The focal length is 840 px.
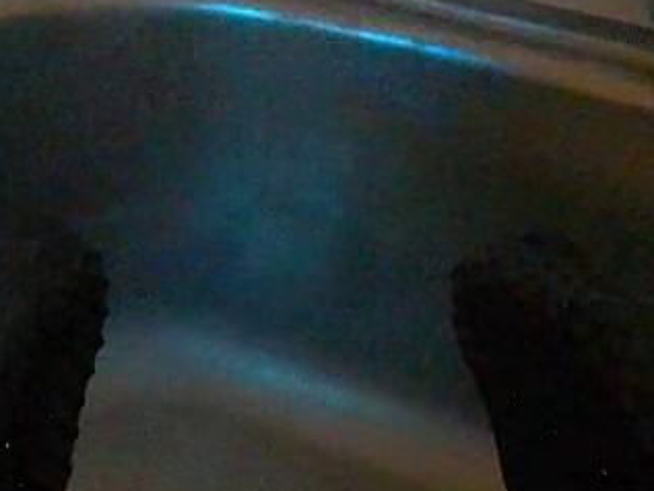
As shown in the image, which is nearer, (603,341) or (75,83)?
(603,341)

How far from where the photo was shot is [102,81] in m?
0.275

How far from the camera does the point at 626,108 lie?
261mm

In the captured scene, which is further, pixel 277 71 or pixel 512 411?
pixel 277 71

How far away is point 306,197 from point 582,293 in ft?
0.726

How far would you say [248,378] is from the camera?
0.355 metres

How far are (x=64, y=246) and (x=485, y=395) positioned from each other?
0.172ft

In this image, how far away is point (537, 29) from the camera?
27.2 cm

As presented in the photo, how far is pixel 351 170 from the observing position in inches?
11.61

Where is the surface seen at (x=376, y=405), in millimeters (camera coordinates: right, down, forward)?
(19, 65, 349)

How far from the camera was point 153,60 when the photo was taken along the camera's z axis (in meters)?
0.276

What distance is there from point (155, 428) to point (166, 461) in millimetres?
15

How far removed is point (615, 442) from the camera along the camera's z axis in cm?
7.4

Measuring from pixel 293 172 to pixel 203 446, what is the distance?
0.411ft

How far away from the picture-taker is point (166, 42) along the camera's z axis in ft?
0.899

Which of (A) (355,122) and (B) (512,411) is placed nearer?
(B) (512,411)

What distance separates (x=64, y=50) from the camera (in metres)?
0.264

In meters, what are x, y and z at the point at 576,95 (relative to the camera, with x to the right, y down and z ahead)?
(0.076, -0.047, 0.263)

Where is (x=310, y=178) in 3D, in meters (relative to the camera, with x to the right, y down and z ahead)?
(-0.007, -0.025, 0.300)
